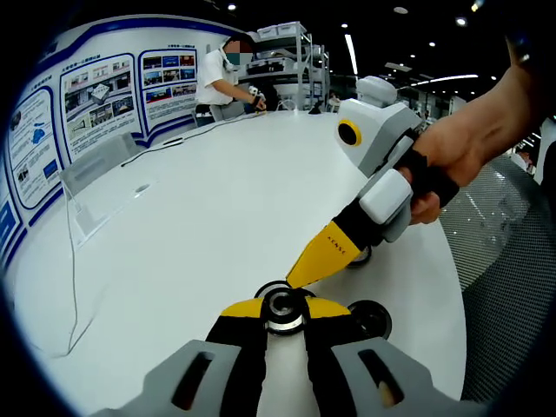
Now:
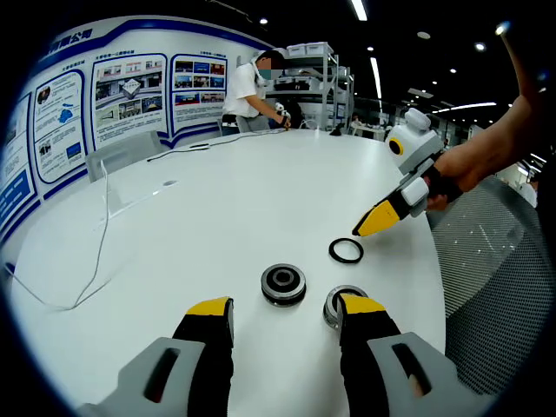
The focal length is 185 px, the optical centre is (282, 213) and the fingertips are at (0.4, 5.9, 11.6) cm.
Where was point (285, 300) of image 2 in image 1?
[288, 331]
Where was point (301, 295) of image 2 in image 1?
[304, 322]
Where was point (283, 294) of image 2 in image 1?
[285, 326]
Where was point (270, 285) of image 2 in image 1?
[268, 315]
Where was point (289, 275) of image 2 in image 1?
[289, 300]
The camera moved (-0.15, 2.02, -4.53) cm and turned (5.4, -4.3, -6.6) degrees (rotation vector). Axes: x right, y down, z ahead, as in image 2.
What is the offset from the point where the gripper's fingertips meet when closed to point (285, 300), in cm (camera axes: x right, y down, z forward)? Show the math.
Same point in image 1: (288, 331)
Lens distortion: too large to triangulate
Depth by eye ≈ 15.4 cm
Right of the camera ≈ 0.2 cm
Down from the camera ≈ 7.8 cm
Offset = (right, down, depth) − fingertips = (0.2, 7.8, 15.4) − (0.4, 5.9, 11.6) = (-0.2, 1.9, 3.8) cm
Is that point where the fingertips would close? no
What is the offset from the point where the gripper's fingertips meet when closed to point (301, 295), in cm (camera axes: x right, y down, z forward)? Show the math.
Same point in image 1: (304, 322)
Lens distortion: too large to triangulate
Depth by eye ≈ 16.0 cm
Right of the camera ≈ 1.7 cm
Down from the camera ≈ 7.7 cm
Offset = (right, down, depth) − fingertips = (1.7, 7.7, 16.0) − (0.4, 5.9, 11.6) = (1.3, 1.8, 4.4) cm
Is that point where the fingertips would close? no
